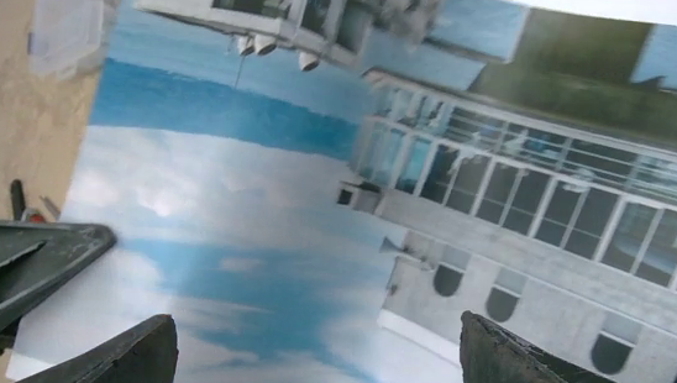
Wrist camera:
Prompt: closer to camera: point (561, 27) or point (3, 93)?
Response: Point (561, 27) is the nearer one.

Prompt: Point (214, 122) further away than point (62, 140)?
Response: nope

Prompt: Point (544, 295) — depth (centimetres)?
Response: About 29.2 centimeters from the camera.

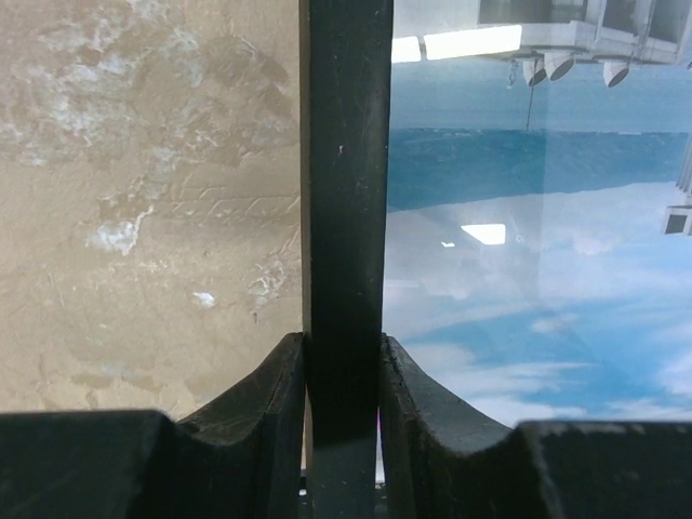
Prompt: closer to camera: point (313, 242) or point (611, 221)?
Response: Point (313, 242) is the nearer one.

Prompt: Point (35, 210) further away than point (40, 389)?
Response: nope

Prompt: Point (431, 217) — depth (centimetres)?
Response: About 21.3 centimeters from the camera.

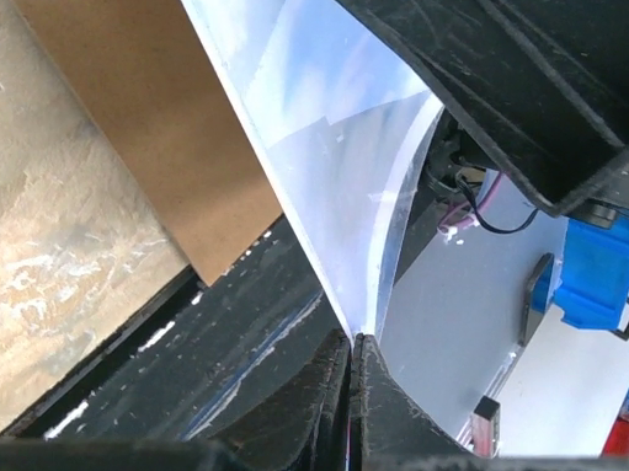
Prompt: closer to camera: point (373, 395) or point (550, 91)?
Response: Point (373, 395) is the nearer one.

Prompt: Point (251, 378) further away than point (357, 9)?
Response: yep

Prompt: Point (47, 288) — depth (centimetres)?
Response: About 18.9 centimeters from the camera.

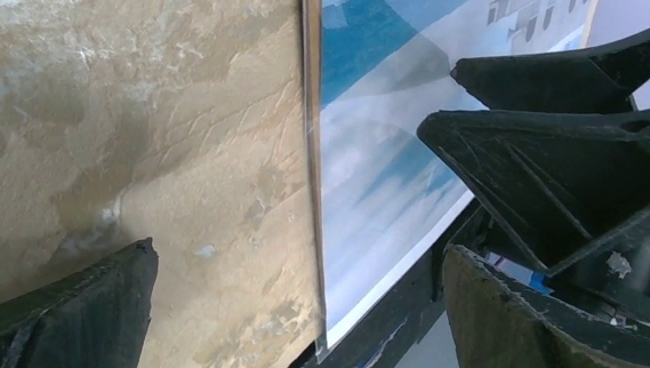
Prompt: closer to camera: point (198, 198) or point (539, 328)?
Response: Point (539, 328) is the nearer one.

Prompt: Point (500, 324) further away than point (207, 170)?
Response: nope

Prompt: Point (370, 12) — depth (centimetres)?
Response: About 19.7 centimeters from the camera.

